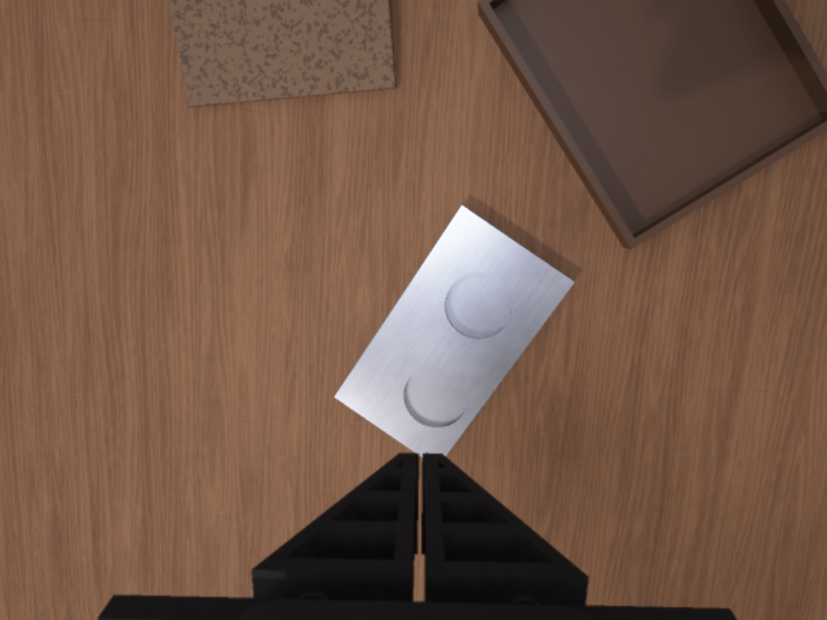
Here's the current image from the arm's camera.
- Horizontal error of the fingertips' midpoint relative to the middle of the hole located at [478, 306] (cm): 2.2
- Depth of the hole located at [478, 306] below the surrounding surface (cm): 0.5
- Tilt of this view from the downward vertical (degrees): 12
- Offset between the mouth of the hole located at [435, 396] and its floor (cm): 0.4
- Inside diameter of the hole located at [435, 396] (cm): 3.9
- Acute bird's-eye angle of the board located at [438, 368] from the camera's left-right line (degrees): 56
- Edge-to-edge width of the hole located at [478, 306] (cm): 3.9
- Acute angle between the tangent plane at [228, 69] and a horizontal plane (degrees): 9
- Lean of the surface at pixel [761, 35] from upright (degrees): 90
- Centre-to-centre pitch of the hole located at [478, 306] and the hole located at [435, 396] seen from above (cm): 6.2
